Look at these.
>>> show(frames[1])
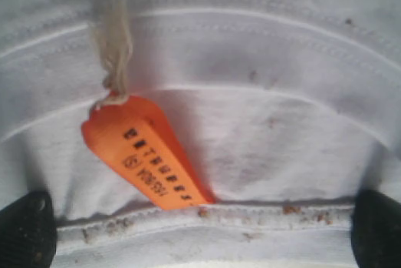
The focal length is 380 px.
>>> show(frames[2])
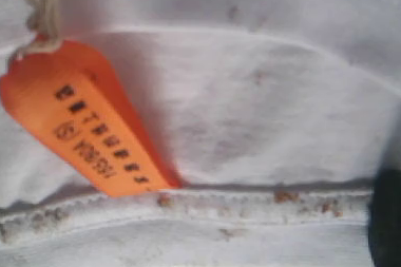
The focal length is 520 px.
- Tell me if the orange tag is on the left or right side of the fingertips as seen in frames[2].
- left
